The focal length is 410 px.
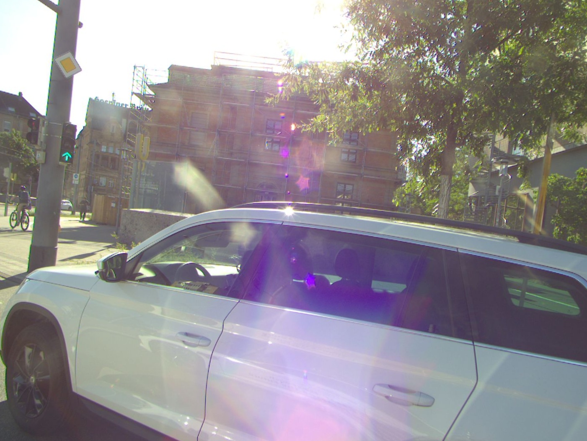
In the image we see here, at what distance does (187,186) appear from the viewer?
24.5 meters

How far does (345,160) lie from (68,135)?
2503 cm

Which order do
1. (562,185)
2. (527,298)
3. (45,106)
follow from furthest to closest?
(562,185), (45,106), (527,298)

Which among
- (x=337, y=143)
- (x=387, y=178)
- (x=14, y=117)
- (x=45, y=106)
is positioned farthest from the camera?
(x=14, y=117)

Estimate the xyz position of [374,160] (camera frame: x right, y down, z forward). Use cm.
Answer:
(644, -455, 3326)

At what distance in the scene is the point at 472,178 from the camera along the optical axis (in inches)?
210

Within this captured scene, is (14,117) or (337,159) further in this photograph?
(14,117)

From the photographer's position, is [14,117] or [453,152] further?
[14,117]

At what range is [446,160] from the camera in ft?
15.2

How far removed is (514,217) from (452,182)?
5650 centimetres

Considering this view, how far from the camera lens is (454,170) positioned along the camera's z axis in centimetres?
469

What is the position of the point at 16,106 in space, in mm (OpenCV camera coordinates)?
(-53084, -20980, 79658)

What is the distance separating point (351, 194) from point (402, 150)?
27297 millimetres

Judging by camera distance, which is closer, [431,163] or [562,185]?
[431,163]

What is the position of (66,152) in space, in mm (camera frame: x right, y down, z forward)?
(-4772, -1384, 8733)

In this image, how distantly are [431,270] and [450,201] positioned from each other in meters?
3.07

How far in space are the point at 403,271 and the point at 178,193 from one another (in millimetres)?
23641

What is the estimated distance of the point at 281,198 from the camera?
32431 millimetres

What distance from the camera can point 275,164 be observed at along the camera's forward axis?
31.4 meters

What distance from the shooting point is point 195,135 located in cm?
3372

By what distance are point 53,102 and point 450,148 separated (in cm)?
812

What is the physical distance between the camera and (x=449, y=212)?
15.3 ft

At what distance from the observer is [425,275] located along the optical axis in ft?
6.00
